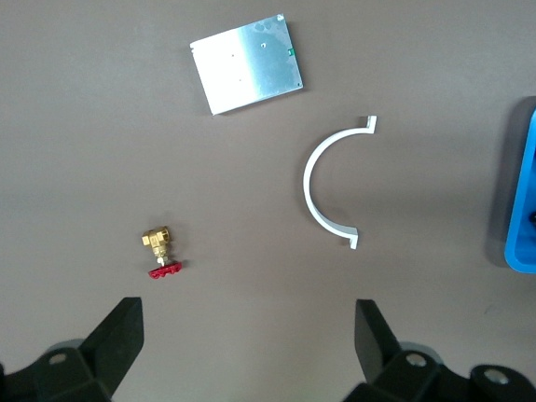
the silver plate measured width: 0.130m
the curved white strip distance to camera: 0.546m
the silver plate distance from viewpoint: 0.483m
